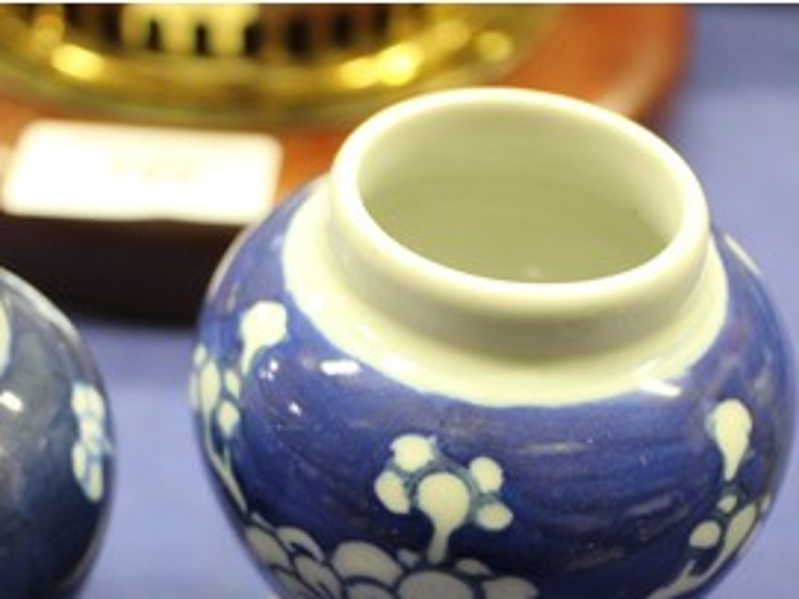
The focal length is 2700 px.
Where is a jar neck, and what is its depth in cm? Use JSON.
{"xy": [517, 222], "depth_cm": 43.8}
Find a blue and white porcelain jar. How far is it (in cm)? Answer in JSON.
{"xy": [487, 444], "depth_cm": 38.3}
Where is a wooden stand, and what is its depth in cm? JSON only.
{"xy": [75, 261], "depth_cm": 54.3}
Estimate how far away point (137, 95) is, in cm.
55.7
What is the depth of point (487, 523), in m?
0.385
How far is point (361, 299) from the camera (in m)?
0.394
